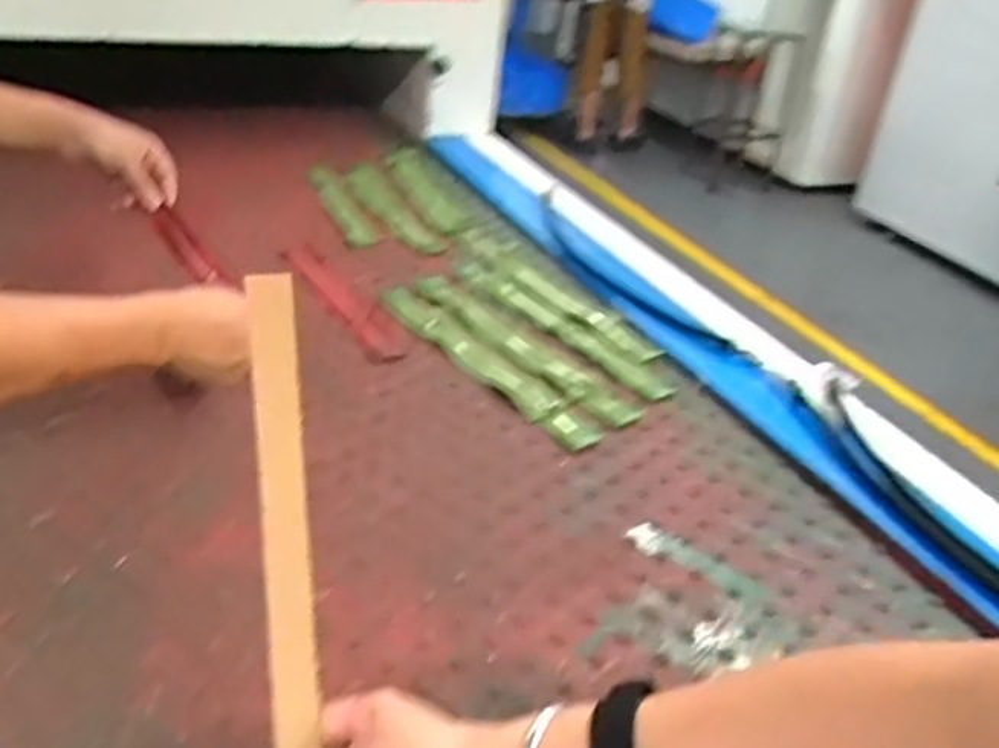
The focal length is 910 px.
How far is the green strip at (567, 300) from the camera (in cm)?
110.5
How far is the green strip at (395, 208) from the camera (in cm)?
127.7
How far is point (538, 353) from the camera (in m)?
0.971
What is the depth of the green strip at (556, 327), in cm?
103.7
